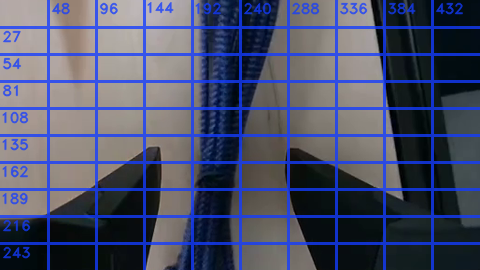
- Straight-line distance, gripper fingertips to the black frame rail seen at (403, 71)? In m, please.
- 0.084 m.
